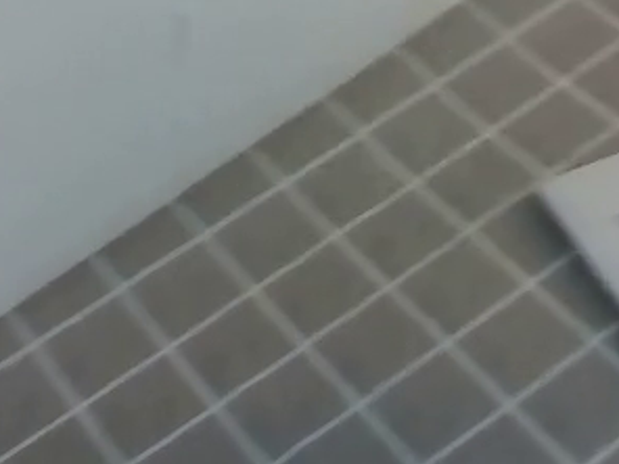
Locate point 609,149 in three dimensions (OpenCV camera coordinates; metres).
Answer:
(0.148, -0.041, 0.623)

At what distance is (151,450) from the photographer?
558mm

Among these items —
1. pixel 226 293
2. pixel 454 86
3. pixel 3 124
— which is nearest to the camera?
pixel 3 124

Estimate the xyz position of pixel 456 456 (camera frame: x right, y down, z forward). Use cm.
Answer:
(6.2, 9.5, 53.5)

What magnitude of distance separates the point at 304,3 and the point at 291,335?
165 mm

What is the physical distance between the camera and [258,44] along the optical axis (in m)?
0.62

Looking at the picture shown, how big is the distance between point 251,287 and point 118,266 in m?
0.07

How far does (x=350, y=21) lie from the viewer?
65.3cm

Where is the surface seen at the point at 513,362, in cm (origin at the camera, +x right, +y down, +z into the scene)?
(9.0, 5.8, 56.0)

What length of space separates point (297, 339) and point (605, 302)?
14.0cm

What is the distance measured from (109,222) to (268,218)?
0.08 meters

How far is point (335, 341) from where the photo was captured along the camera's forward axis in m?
0.58

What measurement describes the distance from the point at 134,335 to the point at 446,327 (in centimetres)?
14.7

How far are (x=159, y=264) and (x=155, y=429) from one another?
0.09 m

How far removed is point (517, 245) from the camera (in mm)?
599

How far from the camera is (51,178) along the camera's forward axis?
58.2 cm

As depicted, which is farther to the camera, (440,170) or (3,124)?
(440,170)

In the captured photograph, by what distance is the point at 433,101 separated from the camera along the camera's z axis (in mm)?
662

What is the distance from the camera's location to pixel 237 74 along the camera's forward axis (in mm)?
620

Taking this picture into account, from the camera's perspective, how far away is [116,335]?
1.967 feet

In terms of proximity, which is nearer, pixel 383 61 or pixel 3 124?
pixel 3 124

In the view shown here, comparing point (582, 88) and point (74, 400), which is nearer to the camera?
point (74, 400)

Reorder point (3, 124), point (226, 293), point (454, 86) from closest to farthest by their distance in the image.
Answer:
1. point (3, 124)
2. point (226, 293)
3. point (454, 86)
